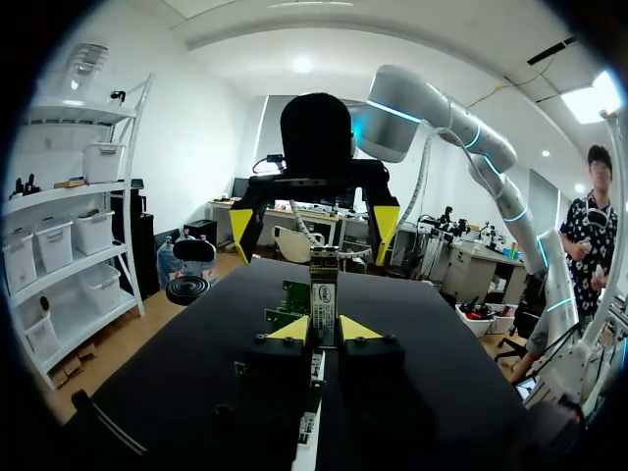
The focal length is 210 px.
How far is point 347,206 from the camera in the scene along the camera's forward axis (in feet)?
9.441

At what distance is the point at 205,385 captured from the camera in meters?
0.203

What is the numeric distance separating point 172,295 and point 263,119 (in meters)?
3.022

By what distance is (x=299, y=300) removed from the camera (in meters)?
0.264

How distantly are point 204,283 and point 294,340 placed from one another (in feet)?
4.386

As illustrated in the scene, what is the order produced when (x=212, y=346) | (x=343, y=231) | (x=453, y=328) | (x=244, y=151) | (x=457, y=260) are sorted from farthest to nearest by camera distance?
(x=244, y=151), (x=343, y=231), (x=457, y=260), (x=453, y=328), (x=212, y=346)

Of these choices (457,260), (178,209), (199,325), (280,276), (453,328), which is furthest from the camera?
(178,209)

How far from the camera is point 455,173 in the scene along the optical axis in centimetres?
263.5

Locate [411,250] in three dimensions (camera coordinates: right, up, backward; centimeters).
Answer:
(120.7, -14.7, -265.1)

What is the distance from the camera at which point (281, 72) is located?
2.025 metres

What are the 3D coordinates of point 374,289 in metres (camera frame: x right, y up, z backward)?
(0.158, -0.155, -0.615)

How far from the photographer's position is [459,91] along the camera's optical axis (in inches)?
64.07

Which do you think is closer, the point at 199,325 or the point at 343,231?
the point at 199,325

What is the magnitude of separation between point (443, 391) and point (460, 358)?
115 mm

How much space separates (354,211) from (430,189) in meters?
1.234

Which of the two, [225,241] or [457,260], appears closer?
[457,260]

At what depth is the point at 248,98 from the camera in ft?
9.004

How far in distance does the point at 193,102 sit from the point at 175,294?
2207 mm

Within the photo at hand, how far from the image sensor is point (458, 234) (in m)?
1.865

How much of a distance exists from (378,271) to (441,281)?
0.954m

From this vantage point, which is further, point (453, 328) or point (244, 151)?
point (244, 151)

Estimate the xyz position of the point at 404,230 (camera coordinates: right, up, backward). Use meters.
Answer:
(1.065, 0.130, -2.566)

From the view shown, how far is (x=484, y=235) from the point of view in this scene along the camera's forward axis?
92.73 inches
